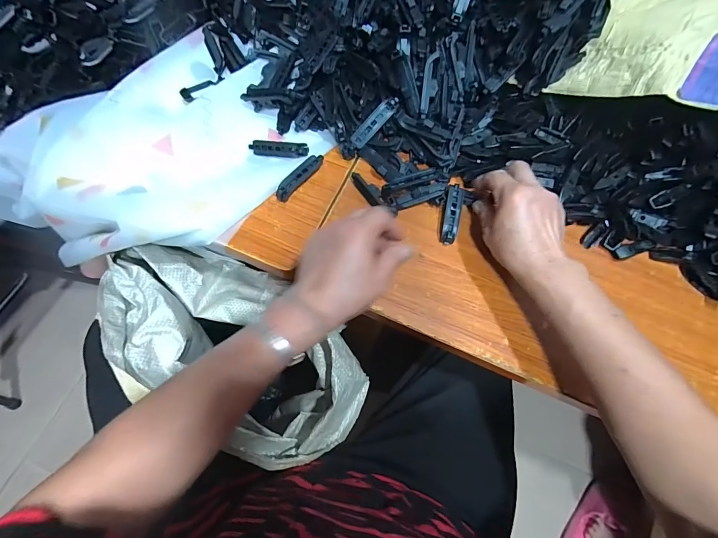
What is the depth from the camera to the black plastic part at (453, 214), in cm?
43.4
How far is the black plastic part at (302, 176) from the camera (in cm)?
44.1
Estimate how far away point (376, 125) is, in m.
0.43
